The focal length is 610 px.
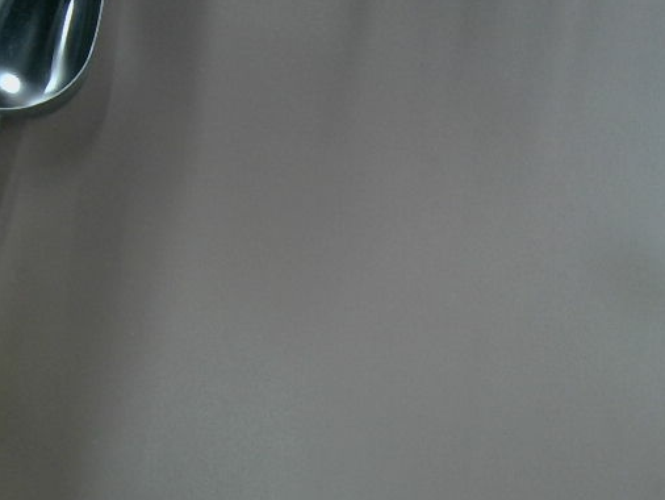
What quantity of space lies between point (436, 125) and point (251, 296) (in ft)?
0.553

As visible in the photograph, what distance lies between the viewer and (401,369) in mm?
413

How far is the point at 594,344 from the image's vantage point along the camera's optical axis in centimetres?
41.9

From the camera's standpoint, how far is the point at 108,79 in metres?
0.395

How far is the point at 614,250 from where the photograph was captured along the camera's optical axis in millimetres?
417

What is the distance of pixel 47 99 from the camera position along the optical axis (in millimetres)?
358

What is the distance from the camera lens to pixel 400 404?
1.357 ft

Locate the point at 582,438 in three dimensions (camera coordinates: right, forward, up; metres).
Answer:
(0.175, 0.421, -0.132)

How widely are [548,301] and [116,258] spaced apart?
292 mm

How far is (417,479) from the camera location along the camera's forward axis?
1.367ft

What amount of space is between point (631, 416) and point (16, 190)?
44.3 cm

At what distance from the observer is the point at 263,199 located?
403mm

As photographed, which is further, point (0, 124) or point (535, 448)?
point (535, 448)

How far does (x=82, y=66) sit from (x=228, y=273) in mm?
153

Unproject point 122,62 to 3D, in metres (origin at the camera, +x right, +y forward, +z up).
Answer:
(-0.136, 0.395, 0.121)

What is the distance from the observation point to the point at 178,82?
397mm

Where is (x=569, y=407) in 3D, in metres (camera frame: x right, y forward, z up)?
(0.165, 0.420, -0.109)

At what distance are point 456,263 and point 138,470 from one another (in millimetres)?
255
